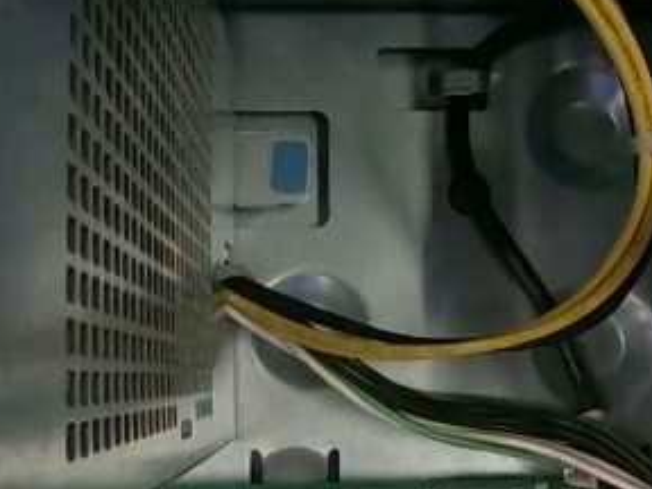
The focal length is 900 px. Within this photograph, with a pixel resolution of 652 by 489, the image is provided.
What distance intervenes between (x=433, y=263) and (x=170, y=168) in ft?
0.31

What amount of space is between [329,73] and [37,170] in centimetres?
15.4

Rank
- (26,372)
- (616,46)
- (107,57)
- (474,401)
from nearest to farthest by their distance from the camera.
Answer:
(26,372)
(107,57)
(616,46)
(474,401)

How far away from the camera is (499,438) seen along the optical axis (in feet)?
0.61

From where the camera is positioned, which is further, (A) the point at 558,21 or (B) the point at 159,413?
(A) the point at 558,21

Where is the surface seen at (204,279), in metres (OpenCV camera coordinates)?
(-0.021, 0.006, 0.159)

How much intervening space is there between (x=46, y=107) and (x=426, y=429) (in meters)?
0.14

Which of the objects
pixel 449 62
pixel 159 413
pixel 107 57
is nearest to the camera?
pixel 107 57

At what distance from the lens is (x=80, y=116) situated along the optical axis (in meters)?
0.08

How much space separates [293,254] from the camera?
0.21m

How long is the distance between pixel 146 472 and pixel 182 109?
0.06 m

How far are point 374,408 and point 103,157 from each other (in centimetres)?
11.1

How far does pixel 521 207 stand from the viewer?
20.9cm

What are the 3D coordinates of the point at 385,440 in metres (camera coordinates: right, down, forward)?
(0.014, 0.044, 0.199)

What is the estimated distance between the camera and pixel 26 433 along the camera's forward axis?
60 millimetres

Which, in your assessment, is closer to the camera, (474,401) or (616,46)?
(616,46)

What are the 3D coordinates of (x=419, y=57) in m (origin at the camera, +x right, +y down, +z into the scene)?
(0.022, -0.043, 0.214)

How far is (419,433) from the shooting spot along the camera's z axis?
199 mm

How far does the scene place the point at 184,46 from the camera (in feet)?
0.47

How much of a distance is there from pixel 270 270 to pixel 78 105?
0.432 ft

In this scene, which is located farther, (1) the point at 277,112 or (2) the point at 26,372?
(1) the point at 277,112

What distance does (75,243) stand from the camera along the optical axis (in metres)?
0.07

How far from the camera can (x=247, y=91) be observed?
0.21m
